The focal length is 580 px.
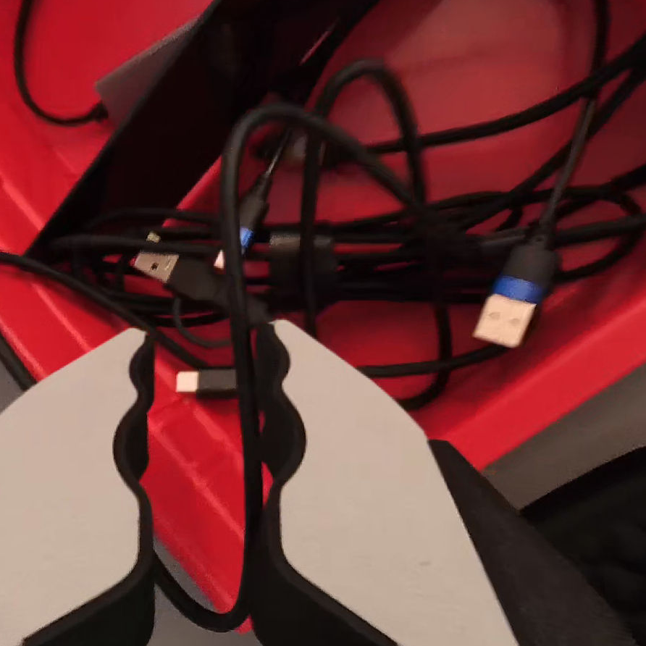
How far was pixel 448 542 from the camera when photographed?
0.079m

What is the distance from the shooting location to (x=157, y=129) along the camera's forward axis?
0.189m

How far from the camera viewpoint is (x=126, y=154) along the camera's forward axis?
18.5 cm

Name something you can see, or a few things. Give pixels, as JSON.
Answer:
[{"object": "black cable", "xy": [253, 469]}]

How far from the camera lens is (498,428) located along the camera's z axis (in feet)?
0.617

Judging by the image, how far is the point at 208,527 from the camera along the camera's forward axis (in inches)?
7.01

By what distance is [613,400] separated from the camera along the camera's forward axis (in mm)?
232

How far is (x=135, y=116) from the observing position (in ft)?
0.563

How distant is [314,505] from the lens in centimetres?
8.1

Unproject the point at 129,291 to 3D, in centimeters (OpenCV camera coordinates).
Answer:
(-7.4, -1.2, 21.1)

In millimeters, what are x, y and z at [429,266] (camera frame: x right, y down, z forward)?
(32, -18, 205)
